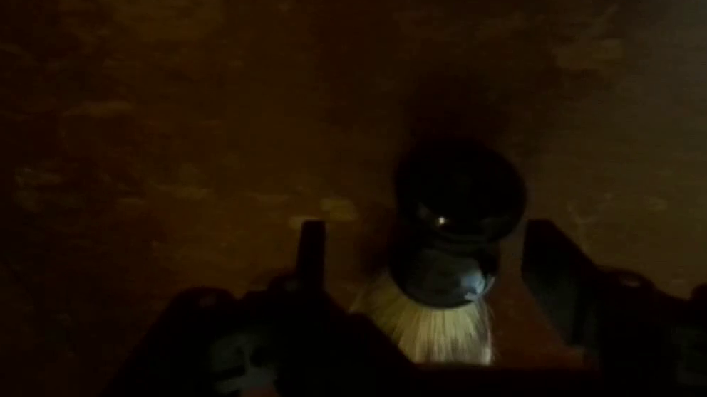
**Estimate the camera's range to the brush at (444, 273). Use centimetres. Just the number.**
16.4

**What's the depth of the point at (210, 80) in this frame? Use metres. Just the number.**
0.153

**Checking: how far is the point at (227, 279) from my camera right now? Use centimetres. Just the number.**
24.8

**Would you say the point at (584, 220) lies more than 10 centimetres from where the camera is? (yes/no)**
yes

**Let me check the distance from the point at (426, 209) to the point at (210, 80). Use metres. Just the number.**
0.074

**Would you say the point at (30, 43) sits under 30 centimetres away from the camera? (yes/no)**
yes

